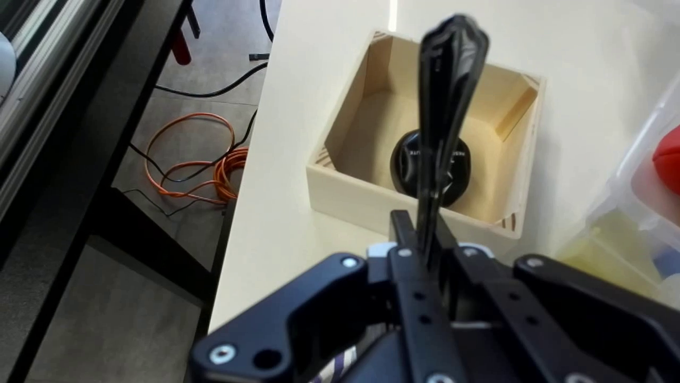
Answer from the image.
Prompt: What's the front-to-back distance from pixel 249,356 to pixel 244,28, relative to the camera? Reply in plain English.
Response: The distance from the camera to pixel 244,28 exceeds that to pixel 249,356 by 1.473 meters.

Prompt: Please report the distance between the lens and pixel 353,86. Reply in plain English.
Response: The depth of pixel 353,86 is 0.277 meters.

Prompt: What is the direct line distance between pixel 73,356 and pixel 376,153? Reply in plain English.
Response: As the crow flies, pixel 73,356 to pixel 376,153 is 1.129 meters.

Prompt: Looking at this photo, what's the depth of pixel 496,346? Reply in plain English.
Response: Relative to the camera, pixel 496,346 sits at a depth of 0.089 meters.

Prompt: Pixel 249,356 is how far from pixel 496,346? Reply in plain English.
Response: The segment joining pixel 496,346 and pixel 249,356 has a length of 0.056 meters.

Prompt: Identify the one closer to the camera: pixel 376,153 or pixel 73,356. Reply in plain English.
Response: From the camera's viewpoint, the closer of pixel 376,153 and pixel 73,356 is pixel 376,153.

